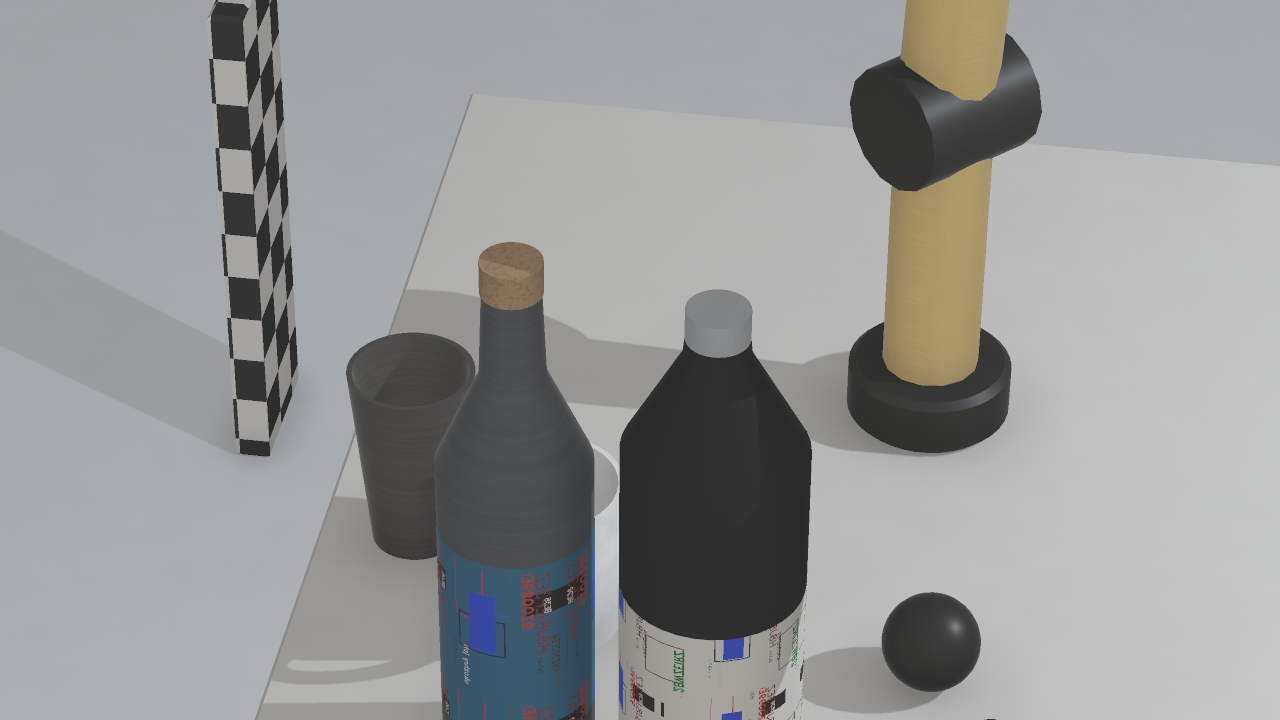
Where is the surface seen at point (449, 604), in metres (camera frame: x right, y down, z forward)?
(-0.091, 0.117, 1.914)

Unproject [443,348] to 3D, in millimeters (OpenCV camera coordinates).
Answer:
(-103, -6, 2097)

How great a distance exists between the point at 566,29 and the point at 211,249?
0.524 metres

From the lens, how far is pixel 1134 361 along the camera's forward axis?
2.264 m

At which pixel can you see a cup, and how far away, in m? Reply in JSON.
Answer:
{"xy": [405, 431], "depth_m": 2.057}

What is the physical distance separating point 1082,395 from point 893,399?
0.409 feet

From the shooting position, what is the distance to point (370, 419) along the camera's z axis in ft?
6.759

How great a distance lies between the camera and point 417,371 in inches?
83.04

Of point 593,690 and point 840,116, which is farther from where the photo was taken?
point 840,116

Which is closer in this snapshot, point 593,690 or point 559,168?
point 593,690

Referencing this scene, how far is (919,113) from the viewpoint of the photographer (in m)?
2.065

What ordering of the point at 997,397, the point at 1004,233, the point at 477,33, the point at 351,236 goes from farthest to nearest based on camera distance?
the point at 477,33, the point at 351,236, the point at 1004,233, the point at 997,397

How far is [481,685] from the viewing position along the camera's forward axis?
1.927 meters

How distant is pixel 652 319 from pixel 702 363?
0.521 m

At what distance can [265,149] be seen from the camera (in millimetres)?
3436

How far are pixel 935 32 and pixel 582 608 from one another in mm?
365

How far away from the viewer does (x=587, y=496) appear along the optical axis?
6.175 feet

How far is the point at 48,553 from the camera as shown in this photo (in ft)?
11.379
